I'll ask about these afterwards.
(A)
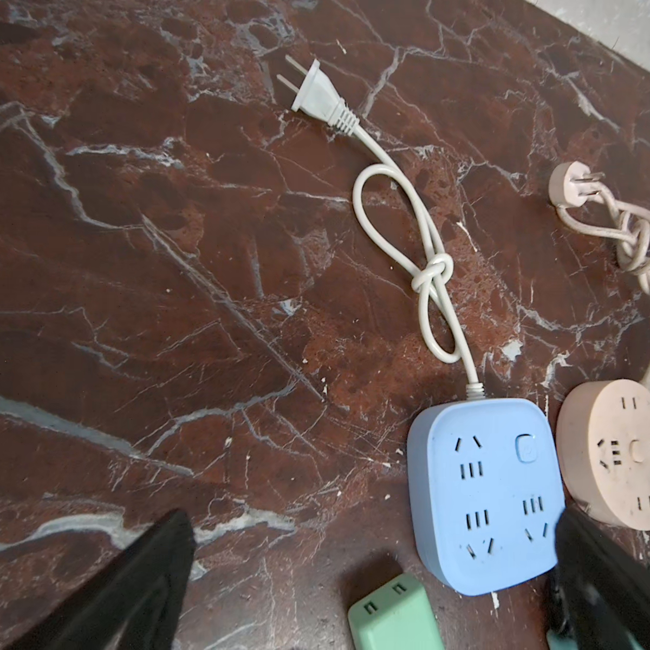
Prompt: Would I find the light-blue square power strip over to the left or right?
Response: Right.

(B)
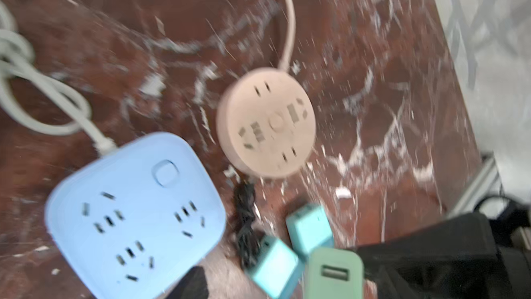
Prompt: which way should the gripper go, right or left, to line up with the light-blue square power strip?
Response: Left.

